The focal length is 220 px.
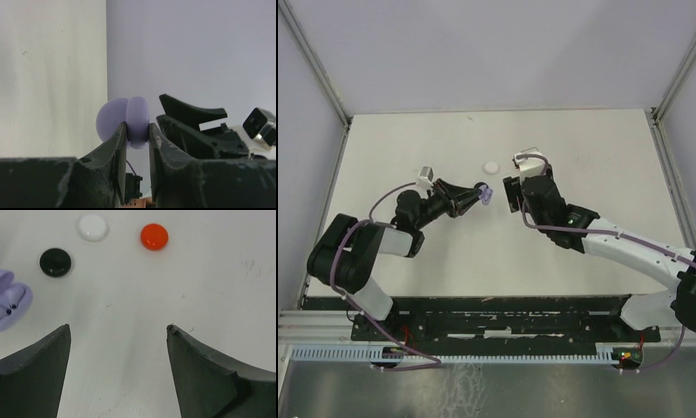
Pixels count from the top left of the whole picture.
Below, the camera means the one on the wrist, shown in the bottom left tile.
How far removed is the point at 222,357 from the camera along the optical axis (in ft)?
0.31

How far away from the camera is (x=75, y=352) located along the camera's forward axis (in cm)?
32.1

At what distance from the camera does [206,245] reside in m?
0.41

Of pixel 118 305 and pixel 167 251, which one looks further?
pixel 167 251

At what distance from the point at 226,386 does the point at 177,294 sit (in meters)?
0.31

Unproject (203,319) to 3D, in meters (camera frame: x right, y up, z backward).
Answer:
(0.106, -0.009, -0.370)

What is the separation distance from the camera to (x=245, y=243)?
426 millimetres

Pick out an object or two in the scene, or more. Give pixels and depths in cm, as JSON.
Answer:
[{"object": "red round disc", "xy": [154, 236], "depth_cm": 37.5}, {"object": "white round disc", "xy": [93, 227], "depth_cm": 36.1}, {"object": "black round disc", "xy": [55, 262], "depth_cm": 33.2}]

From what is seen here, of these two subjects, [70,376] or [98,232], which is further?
[98,232]

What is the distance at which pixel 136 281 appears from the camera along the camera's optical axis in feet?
1.20

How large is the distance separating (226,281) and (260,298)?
0.216ft

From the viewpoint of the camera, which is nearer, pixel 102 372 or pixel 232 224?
pixel 102 372

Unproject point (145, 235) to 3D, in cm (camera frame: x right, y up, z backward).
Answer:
(1.2, 13.4, -37.3)

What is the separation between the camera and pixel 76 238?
368 mm

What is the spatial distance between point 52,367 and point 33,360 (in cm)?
2.2

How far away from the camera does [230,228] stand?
0.43 m

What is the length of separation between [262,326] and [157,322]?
180 mm

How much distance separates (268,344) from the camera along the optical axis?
38.0 centimetres
